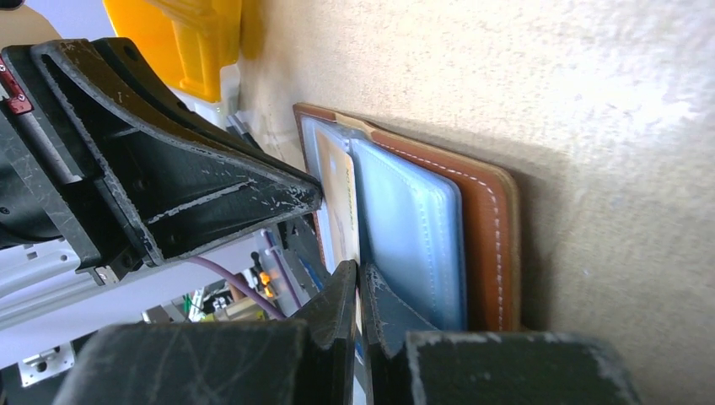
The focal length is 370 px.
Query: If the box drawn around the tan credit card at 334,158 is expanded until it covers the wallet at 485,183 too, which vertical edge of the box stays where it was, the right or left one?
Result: Left
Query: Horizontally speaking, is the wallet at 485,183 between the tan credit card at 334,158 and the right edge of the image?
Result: Yes
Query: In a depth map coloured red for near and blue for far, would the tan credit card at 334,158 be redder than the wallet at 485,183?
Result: No
